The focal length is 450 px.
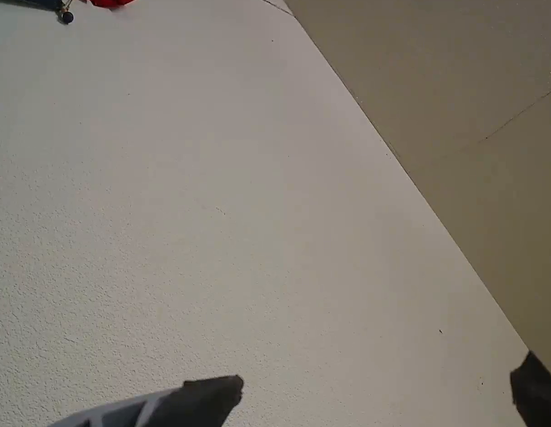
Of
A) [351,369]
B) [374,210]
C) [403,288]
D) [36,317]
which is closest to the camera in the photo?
[36,317]

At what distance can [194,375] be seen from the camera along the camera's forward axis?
558 mm

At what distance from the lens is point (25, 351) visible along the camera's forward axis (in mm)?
441

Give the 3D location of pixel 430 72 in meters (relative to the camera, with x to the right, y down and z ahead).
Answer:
(0.615, -0.595, 1.769)

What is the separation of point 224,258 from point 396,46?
1.458 meters

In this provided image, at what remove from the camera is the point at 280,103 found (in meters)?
1.298

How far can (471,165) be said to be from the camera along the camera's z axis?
173.5 centimetres

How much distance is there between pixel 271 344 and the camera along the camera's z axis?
2.246 feet

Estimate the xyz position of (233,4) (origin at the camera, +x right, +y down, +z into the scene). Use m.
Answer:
(-0.148, -0.695, 1.532)

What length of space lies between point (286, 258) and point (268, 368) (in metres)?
0.259

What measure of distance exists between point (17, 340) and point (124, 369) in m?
0.115

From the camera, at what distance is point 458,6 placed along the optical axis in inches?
65.98

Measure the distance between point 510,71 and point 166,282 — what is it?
5.194 feet

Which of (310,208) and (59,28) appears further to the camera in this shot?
(310,208)

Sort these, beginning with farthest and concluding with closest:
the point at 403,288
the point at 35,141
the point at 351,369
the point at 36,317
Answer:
1. the point at 403,288
2. the point at 351,369
3. the point at 35,141
4. the point at 36,317

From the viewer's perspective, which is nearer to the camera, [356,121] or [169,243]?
[169,243]

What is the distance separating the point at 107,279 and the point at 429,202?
1.548 meters

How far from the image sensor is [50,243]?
1.766 ft

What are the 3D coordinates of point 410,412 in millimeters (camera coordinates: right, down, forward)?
(259, 398, 819)

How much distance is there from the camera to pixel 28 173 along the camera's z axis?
1.893ft

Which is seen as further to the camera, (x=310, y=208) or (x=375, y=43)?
(x=375, y=43)

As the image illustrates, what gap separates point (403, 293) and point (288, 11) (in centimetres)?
143.8

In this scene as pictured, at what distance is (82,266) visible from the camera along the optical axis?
0.550 meters
